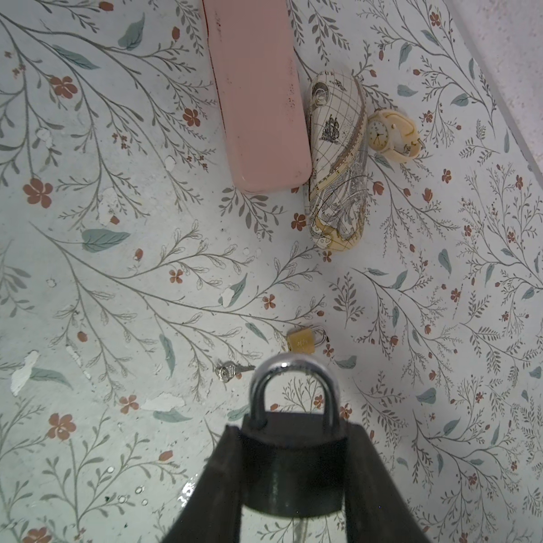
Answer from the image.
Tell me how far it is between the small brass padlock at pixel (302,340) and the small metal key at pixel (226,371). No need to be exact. about 3 in
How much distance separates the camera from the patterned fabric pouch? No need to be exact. about 11 in
